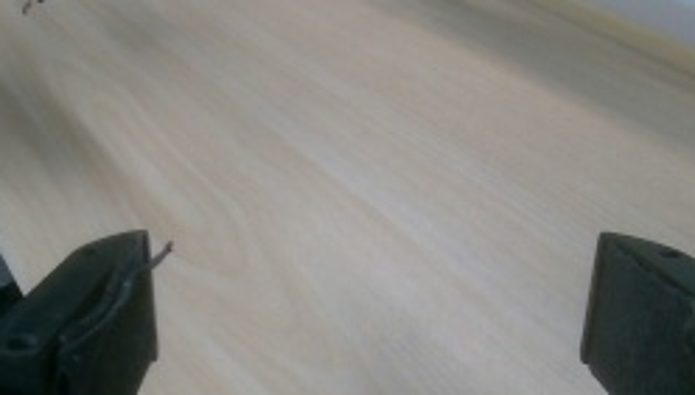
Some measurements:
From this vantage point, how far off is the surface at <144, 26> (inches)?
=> 11.9 in
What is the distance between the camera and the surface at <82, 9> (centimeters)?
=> 32.6 cm
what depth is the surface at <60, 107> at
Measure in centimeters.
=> 27.6 cm
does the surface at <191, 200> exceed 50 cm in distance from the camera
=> No
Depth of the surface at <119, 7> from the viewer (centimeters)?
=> 32.1 cm
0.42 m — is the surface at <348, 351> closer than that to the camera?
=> Yes
